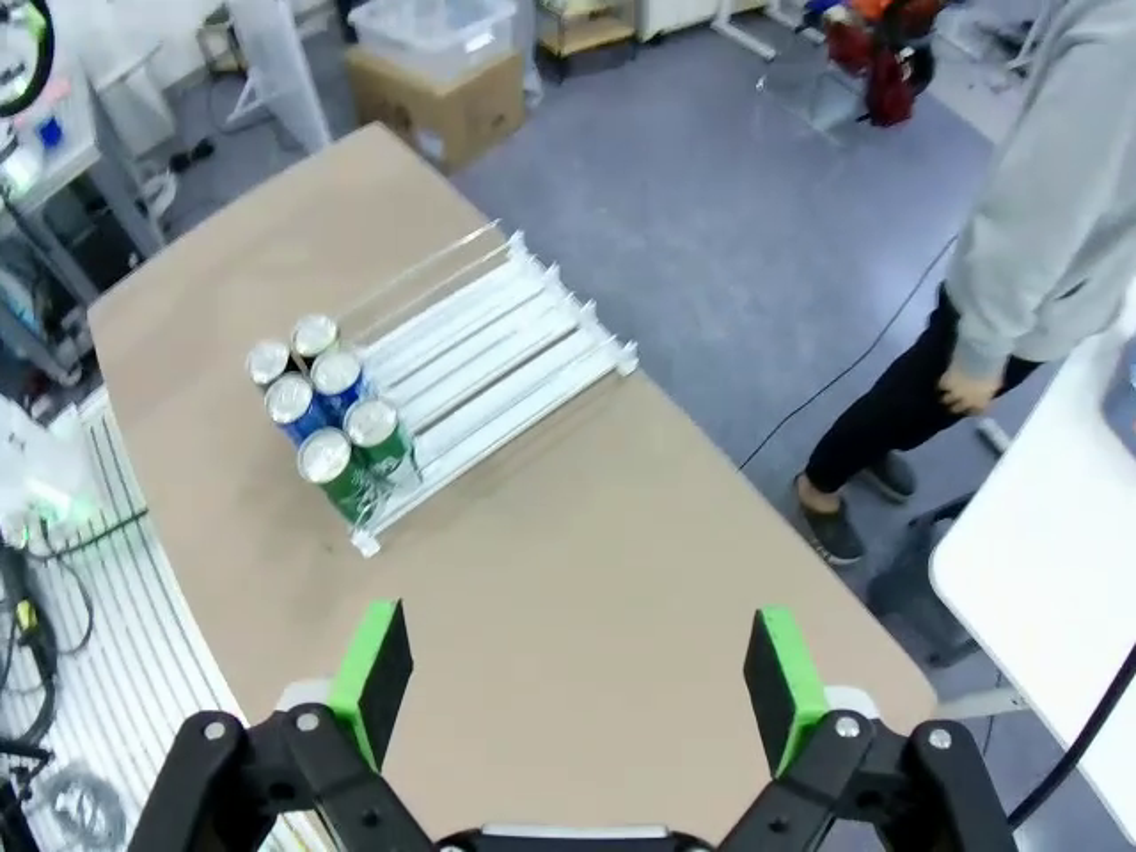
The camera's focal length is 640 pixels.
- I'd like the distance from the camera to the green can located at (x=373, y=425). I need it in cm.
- about 57.2 centimeters
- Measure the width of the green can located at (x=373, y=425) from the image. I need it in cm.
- about 4.7 centimeters
